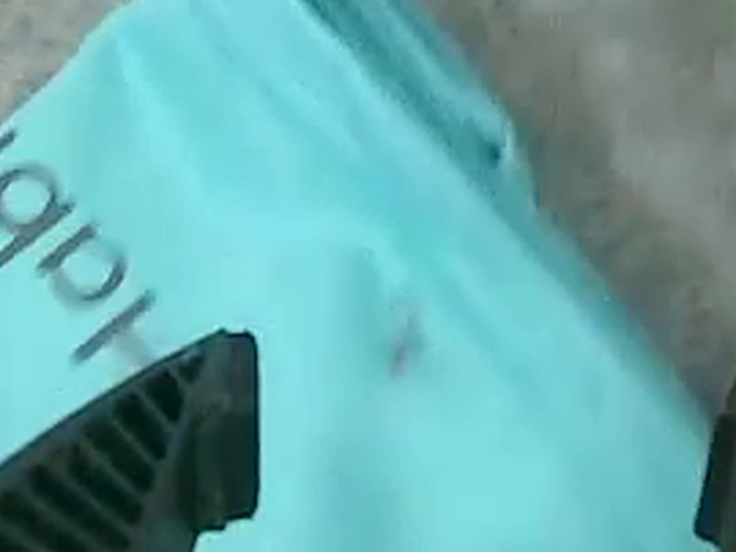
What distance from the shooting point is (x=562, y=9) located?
233 mm

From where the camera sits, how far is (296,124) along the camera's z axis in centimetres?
22.2

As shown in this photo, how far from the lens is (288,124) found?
0.730 ft

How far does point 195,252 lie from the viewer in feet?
0.75

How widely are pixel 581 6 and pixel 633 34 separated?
0.01 m

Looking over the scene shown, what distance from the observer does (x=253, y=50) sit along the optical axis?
221 mm

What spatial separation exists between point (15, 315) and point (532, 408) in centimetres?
9.7

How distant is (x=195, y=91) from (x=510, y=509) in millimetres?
94

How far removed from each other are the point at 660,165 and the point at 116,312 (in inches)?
4.16

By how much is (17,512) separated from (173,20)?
0.446ft

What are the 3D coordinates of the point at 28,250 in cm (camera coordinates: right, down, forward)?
(-6.4, -0.5, 23.1)

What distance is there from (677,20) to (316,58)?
6.9 cm

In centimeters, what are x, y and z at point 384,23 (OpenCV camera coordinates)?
(0.3, -4.6, 22.2)

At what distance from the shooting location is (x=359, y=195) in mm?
223

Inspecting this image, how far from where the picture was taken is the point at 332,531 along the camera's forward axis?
228mm

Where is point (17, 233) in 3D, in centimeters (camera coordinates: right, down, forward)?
(-6.6, -0.8, 23.0)

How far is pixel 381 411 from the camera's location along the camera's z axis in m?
0.23

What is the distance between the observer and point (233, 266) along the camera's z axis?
22.7cm
